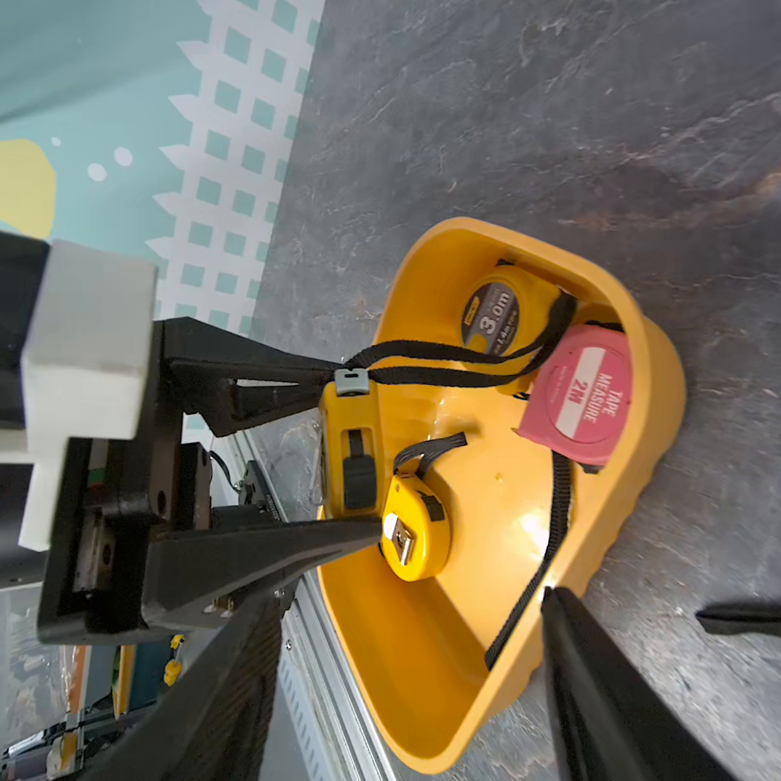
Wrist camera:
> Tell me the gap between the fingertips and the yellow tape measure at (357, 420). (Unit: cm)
roughly 8.3 centimeters
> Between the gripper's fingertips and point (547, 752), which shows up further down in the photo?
point (547, 752)
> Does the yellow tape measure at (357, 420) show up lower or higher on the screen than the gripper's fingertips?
higher
